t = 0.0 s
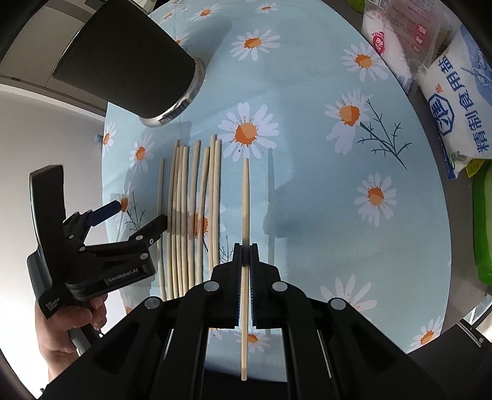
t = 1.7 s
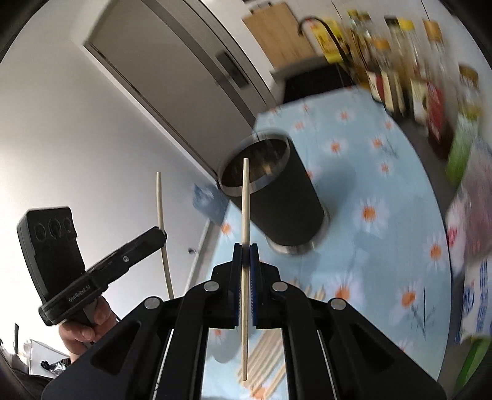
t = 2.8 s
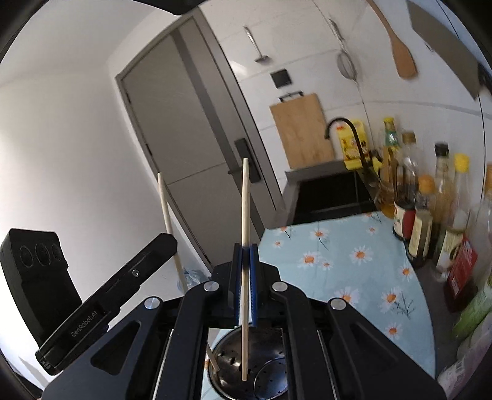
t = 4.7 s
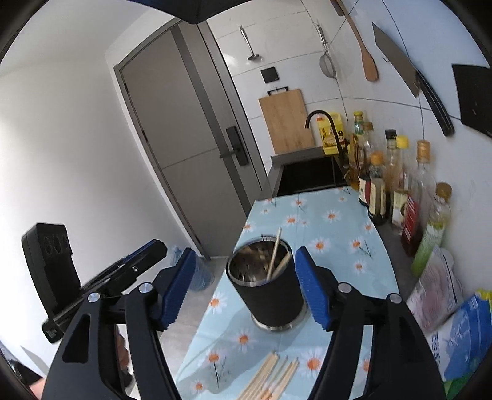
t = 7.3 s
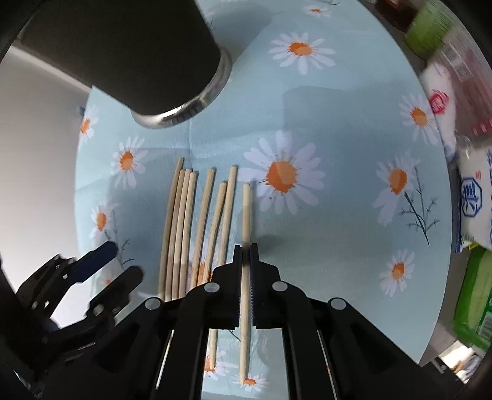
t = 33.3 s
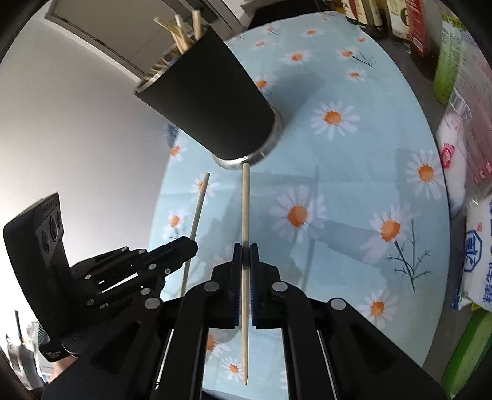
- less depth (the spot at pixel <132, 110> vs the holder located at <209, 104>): holder located at <209, 104>
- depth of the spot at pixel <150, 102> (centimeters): 15.3
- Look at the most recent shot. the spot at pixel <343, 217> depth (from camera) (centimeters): 16.9
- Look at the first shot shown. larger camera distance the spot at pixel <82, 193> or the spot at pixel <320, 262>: spot at pixel <82, 193>
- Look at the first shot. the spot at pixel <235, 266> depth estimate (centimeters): 9.7
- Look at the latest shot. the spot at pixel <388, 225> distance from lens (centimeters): 14.1
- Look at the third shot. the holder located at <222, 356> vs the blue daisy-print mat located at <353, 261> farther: blue daisy-print mat
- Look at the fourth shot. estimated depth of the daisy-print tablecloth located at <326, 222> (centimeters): 54.1
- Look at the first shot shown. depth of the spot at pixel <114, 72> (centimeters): 11.1
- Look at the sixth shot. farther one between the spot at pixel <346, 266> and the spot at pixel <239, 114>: spot at pixel <239, 114>
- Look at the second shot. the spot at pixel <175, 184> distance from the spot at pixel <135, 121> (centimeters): 65.2
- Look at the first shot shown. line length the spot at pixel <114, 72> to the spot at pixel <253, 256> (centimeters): 19.9
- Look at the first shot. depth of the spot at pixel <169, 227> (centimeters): 19.6
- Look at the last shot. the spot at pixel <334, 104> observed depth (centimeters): 20.8
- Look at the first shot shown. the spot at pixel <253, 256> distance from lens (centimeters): 10.8
